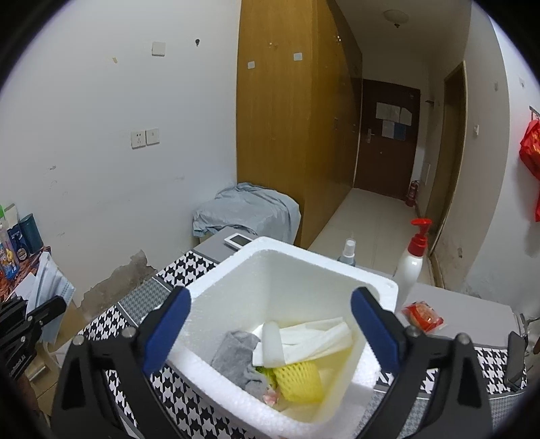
What is the depth value of point x=325, y=238? Answer: 2.03 m.
what depth is point x=177, y=145 at Answer: 1.06 m.
Could you figure out which of point x=152, y=193 and point x=287, y=155 is farther away? Answer: Point x=287, y=155.
Depth reading at point x=215, y=131? Answer: 1.28 m.
How far away does point x=160, y=291 sit from the point where this was shot? Answer: 0.37 m.
Estimate depth: point x=408, y=203. Answer: 2.94 m.
